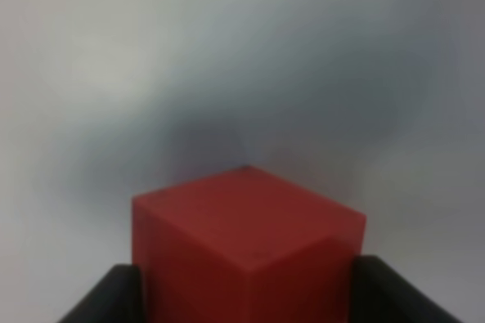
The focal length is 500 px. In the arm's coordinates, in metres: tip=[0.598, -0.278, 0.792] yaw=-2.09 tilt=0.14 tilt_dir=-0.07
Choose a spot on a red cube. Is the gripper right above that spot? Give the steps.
Red cube: at (240, 240)
Where the gripper would land: (235, 282)
Gap right in the image ≈ 0.000 m
Gap up in the image ≈ 0.015 m
Image right, in the arm's axes = (cos(yaw), sin(yaw)) = (cos(-2.09), sin(-2.09)) = (-0.496, -0.868)
Image up, in the arm's axes = (-sin(yaw), cos(yaw)) = (0.868, -0.496)
Move = gap right * image right + gap up * image up = 0.000 * (-0.496, -0.868) + 0.015 * (0.868, -0.496) = (0.013, -0.007) m
Target = tip + move = (0.598, -0.278) + (0.013, -0.007) = (0.611, -0.285) m
Length of the move = sqrt(0.013^2 + (-0.007)^2) = 0.015 m
Lined up (within 0.02 m)? 0.015 < 0.02, so yes
